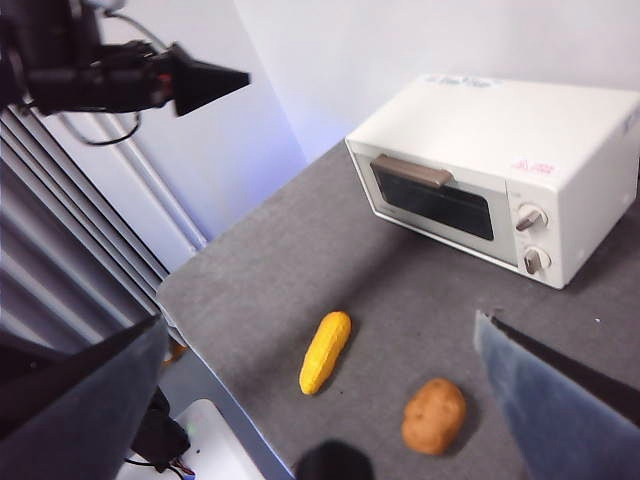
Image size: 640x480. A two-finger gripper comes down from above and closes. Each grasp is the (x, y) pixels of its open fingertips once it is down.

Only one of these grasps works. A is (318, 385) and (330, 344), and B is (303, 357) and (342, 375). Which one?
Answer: B

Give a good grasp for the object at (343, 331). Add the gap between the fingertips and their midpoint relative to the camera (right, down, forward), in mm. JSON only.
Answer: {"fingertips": [[299, 361], [355, 354]], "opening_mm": 90, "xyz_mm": [-2, 180, 677]}

